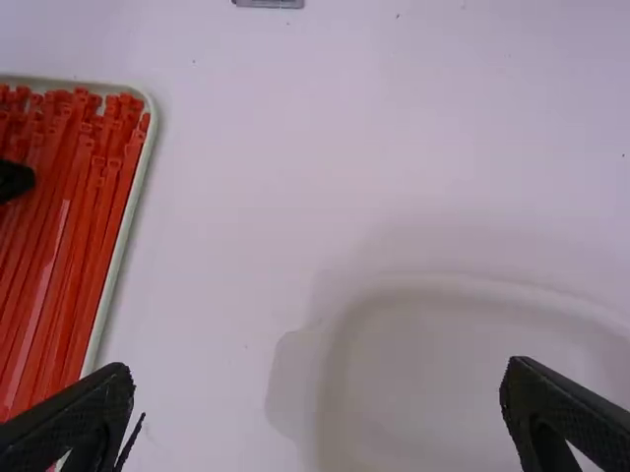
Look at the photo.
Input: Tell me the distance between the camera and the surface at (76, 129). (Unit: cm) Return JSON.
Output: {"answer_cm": 30.8}
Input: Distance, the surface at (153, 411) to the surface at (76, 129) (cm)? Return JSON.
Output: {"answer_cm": 22.7}
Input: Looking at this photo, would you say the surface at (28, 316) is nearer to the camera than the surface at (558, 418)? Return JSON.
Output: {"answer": false}
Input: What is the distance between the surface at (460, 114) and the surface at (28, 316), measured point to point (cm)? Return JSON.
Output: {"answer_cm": 35.3}
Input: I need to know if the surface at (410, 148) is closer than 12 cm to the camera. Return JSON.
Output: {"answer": false}
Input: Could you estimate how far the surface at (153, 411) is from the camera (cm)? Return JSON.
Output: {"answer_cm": 26.5}
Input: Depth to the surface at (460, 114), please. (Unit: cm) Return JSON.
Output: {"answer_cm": 28.7}
